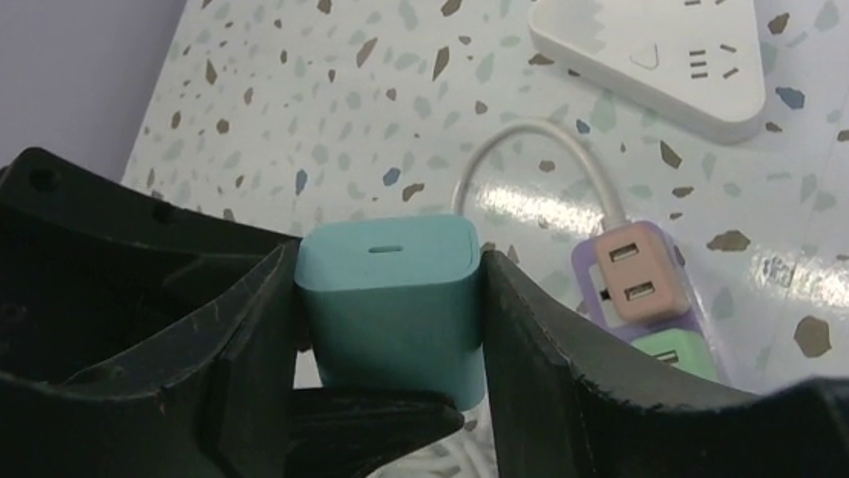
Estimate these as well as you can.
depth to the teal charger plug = 5.0 inches
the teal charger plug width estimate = 1.5 inches
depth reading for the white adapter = 12.6 inches
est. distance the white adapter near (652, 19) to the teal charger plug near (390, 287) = 10.3 inches
